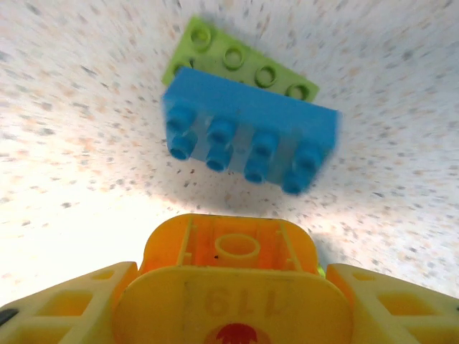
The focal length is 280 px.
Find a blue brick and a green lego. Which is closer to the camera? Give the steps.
Blue brick: pixel (268, 136), depth ~ 9.9 cm
Green lego: pixel (206, 49), depth ~ 12.0 cm
Compare the depths: 9.9 < 12.0
Closer: blue brick
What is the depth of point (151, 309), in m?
0.062
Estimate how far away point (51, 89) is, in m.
0.130
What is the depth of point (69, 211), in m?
0.141
